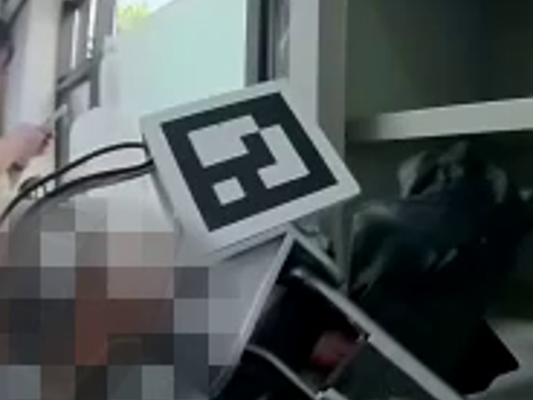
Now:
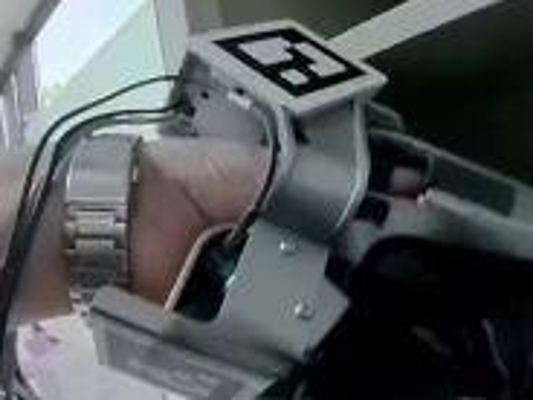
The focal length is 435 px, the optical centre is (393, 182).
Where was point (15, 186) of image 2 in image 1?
moved
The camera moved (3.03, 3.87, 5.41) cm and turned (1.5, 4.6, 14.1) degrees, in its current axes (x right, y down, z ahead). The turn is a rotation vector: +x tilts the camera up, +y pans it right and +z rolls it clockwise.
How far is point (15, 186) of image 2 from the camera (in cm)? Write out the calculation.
Match in image 1: it moved, so can't triangulate
Depth: about 11.8 cm
